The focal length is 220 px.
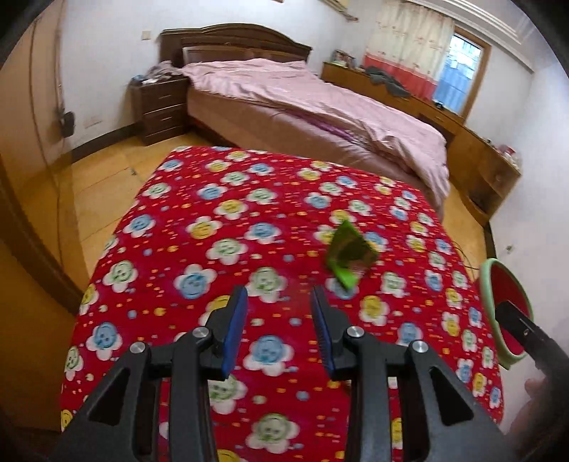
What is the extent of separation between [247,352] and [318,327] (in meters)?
0.109

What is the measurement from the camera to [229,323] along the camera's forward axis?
8.3 cm

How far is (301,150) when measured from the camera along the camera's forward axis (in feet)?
3.303

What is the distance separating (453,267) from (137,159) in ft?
5.836

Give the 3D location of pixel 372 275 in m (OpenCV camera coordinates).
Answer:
(0.112, 0.050, 0.251)

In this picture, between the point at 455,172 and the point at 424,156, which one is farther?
the point at 455,172

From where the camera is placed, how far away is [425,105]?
2129 millimetres

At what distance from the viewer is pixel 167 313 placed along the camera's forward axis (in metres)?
0.176

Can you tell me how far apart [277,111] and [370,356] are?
3.920ft

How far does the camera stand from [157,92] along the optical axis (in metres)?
1.171

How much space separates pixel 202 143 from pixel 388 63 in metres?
3.076

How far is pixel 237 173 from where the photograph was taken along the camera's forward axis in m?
0.348

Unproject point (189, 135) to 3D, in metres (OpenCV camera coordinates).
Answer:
(-0.774, -0.832, 1.586)

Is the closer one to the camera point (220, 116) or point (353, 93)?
point (220, 116)

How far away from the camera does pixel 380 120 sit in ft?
3.752

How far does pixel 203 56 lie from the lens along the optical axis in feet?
4.628

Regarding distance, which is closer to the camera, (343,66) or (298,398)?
(298,398)

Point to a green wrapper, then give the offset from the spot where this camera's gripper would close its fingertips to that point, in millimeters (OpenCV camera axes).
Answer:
[347,254], offset (76, -12, 115)
